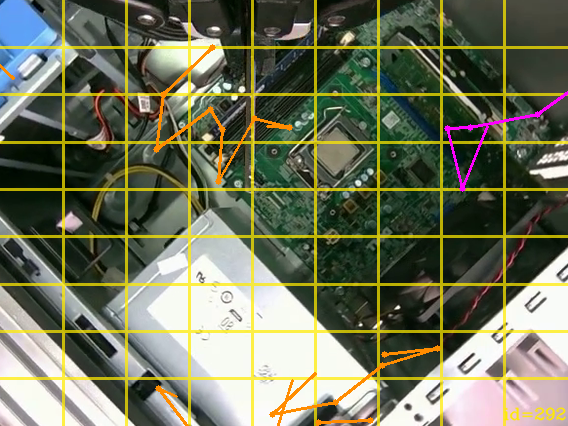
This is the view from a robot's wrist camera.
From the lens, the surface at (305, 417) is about 8.1 inches away.
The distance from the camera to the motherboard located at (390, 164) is 13.7 inches.
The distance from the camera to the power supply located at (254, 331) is 8.1 inches.
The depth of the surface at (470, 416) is 14.1 inches.
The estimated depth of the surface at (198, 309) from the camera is 8.1 inches.
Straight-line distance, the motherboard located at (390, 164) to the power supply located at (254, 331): 8.2 inches.
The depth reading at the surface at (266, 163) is 13.6 inches.
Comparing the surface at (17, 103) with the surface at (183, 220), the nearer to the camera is the surface at (17, 103).
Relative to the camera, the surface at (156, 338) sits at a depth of 8.0 inches.
